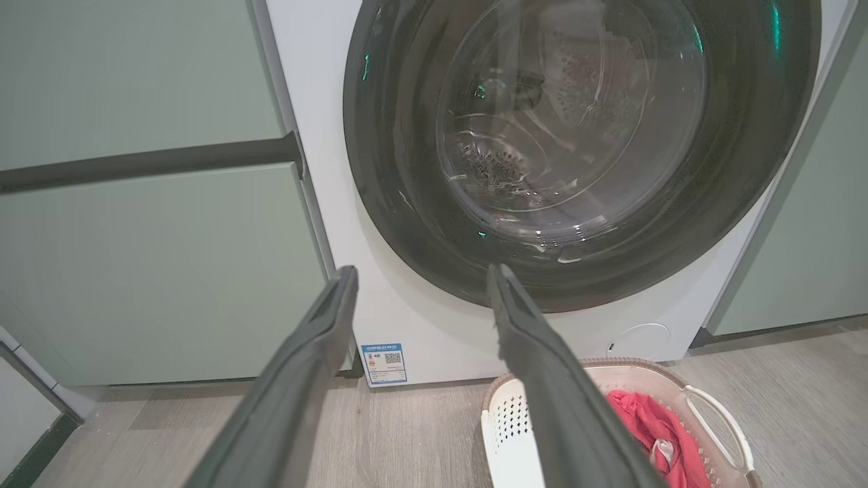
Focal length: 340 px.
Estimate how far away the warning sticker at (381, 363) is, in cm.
62.5
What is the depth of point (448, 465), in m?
0.539
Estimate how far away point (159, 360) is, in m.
0.584
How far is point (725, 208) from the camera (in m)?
0.392
